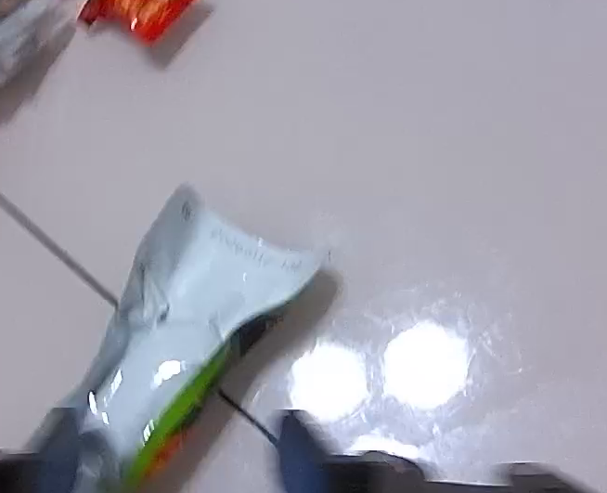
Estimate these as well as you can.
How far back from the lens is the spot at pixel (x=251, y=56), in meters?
Along the camera's viewing axis, the spot at pixel (x=251, y=56) is 0.240 meters out.
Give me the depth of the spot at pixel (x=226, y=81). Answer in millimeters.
From the viewpoint of this photo, the spot at pixel (x=226, y=81) is 237 millimeters away.
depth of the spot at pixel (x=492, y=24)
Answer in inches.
The estimated depth of the spot at pixel (x=492, y=24) from the camera is 9.0 inches.
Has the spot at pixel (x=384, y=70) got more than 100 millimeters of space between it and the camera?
Yep
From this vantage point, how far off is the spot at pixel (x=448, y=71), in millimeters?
The spot at pixel (x=448, y=71) is at a depth of 223 millimeters.
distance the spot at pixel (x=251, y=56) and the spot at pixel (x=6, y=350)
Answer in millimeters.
The vector from the spot at pixel (x=251, y=56) to the spot at pixel (x=6, y=350) has a length of 132 millimeters.
